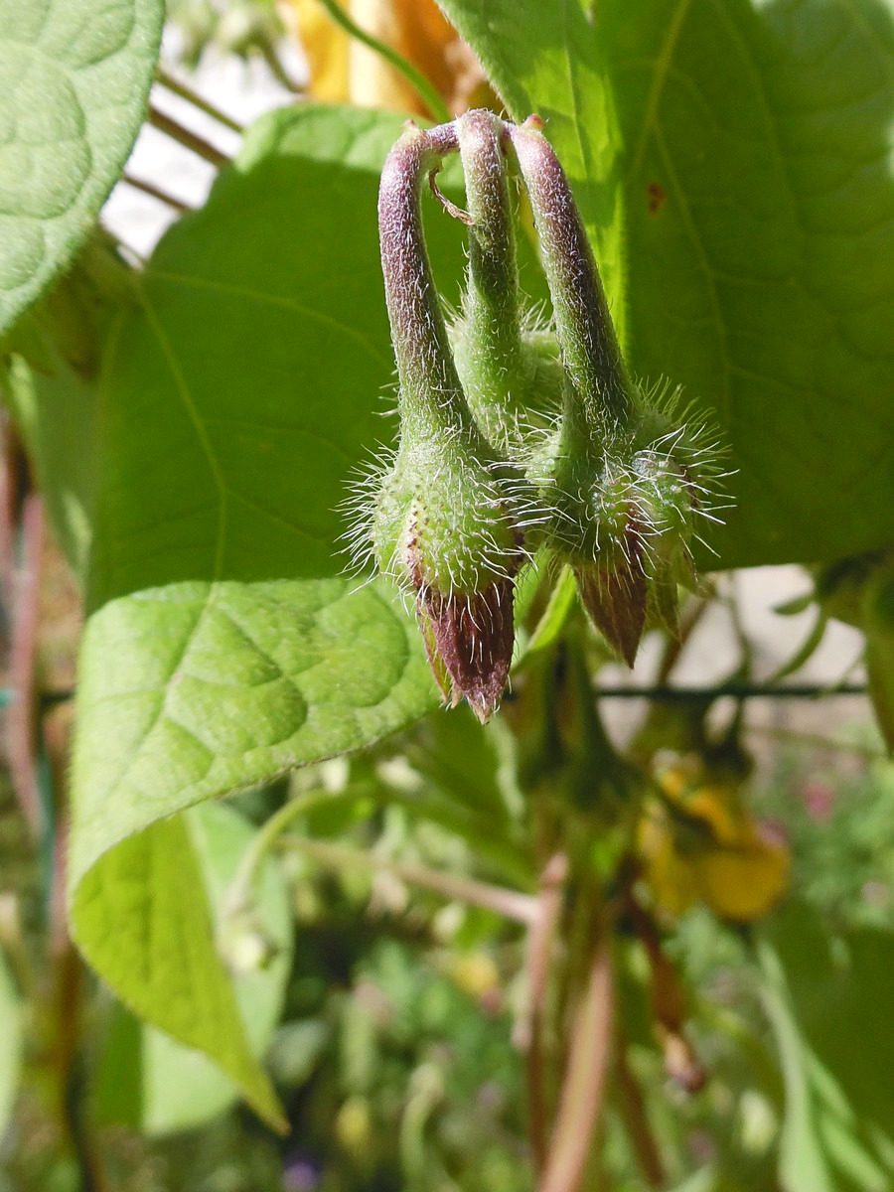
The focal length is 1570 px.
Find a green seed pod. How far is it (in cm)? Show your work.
Location: (440, 463)
Endpoints: (406, 129), (483, 720)
Span in pixels = √((483 - 406)² + (720 - 129)²) = 596 px
Physical span ≈ 3.9 cm
Depth = focal length · physical span / span in pixels = 1570 · 3.9 / 596 = 10.3 cm
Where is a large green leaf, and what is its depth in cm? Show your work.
Location: (223, 549)
Endpoints: (151, 1021), (309, 106)
Span in pixels = √((309 - 151)² + (1021 - 106)²) = 929 px
Physical span ≈ 7.8 cm
Depth = focal length · physical span / span in pixels = 1570 · 7.8 / 929 = 13.2 cm
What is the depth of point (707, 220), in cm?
12.7
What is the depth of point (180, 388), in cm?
13.7
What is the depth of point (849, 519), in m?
0.128
